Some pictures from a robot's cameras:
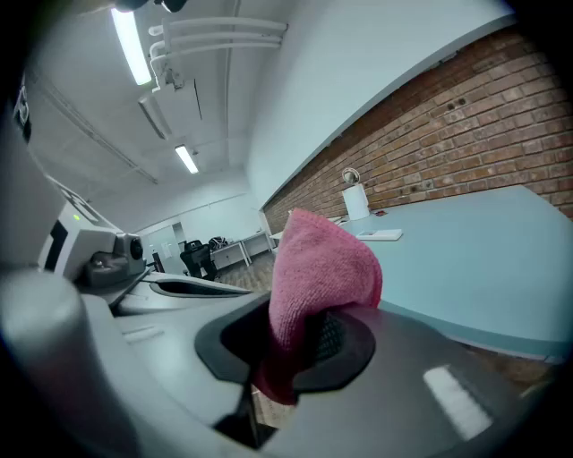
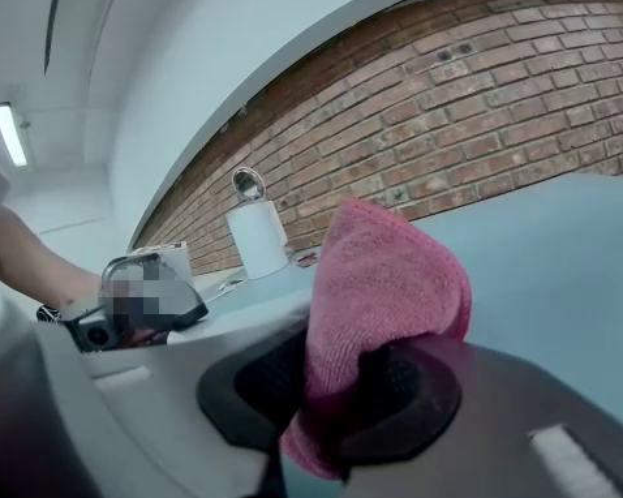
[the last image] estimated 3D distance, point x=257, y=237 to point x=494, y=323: 2 feet.
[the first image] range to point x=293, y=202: 7 feet.
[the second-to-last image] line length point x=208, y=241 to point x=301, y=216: 14 feet.
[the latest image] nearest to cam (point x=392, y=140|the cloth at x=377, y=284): The cloth at x=377, y=284.
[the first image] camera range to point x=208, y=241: 12 feet.
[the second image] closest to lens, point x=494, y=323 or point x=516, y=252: Point x=494, y=323.
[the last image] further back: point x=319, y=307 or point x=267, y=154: Point x=267, y=154.
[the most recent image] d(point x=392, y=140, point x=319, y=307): 2 feet.
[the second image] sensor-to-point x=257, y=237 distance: 2 feet.
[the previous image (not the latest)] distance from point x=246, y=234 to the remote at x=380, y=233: 13 feet.
